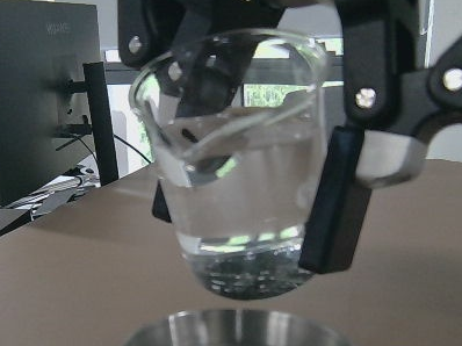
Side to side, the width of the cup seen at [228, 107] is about 4.6 cm.
